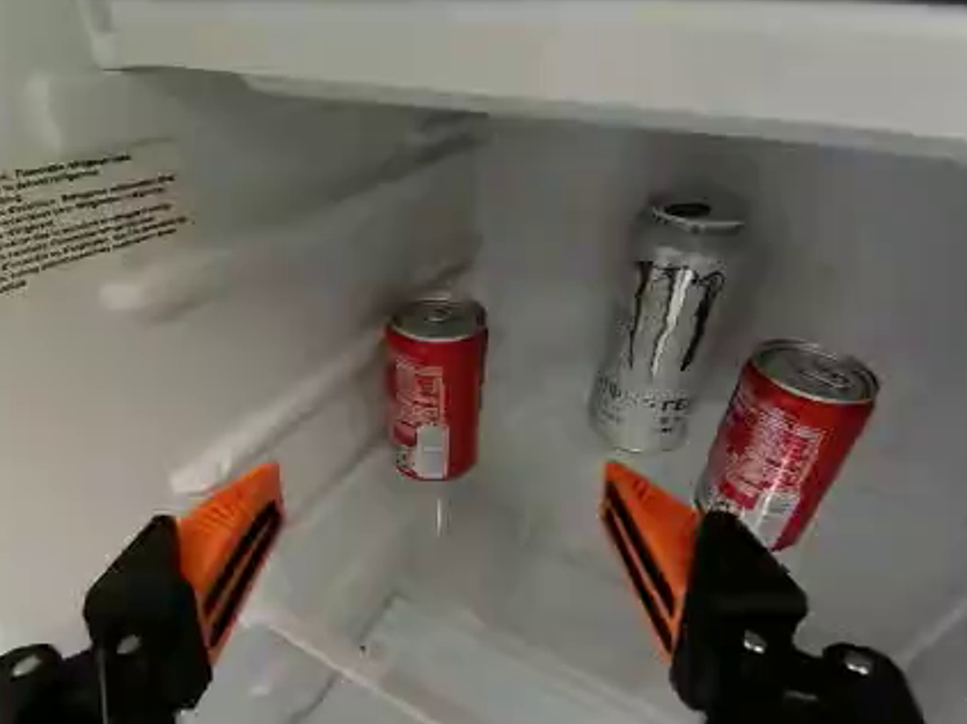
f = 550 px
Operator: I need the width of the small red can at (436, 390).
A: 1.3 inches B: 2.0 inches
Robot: B
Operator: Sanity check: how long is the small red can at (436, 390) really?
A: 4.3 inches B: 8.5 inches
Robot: A
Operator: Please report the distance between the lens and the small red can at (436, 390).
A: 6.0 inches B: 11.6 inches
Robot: B
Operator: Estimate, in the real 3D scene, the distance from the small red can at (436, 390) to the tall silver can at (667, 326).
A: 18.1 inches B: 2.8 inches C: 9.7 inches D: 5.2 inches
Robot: D
